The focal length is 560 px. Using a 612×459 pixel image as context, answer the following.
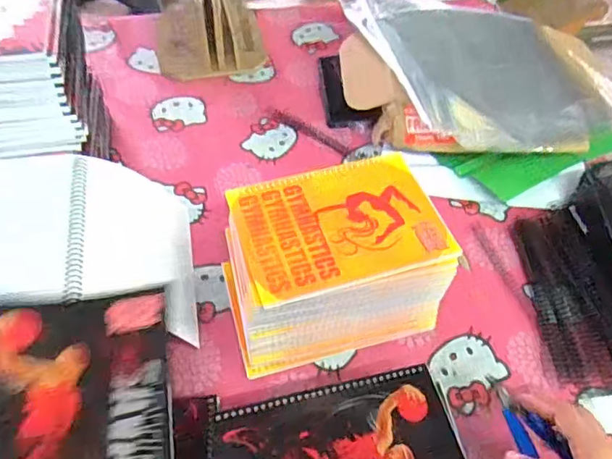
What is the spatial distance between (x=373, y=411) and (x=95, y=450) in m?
0.22

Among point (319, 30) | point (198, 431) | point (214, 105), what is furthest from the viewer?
point (319, 30)

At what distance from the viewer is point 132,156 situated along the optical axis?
2.512 ft

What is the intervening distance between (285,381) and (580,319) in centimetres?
32.8

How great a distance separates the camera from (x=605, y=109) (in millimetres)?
703

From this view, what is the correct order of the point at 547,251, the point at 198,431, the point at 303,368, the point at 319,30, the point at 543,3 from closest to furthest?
1. the point at 198,431
2. the point at 303,368
3. the point at 547,251
4. the point at 319,30
5. the point at 543,3

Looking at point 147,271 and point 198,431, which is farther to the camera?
point 147,271

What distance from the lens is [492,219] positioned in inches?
27.48

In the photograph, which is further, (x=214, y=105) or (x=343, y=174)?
(x=214, y=105)

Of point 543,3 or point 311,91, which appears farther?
point 543,3

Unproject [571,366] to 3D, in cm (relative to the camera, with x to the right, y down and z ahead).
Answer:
(27.6, 14.3, 56.5)

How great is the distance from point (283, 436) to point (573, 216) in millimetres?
444

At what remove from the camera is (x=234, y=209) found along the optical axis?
1.853ft

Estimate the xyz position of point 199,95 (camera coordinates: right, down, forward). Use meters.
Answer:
(-0.158, -0.200, 0.838)

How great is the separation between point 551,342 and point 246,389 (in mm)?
327

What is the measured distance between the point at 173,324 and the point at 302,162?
291 millimetres

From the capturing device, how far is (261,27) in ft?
3.16

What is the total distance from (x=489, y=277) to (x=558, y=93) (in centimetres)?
28.8

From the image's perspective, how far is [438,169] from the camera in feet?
2.44

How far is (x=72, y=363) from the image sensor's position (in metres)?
0.41

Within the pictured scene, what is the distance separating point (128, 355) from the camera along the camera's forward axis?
1.393 ft

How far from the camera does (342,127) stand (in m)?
0.80

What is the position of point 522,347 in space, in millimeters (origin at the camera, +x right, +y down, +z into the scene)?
(233, 127, 585)
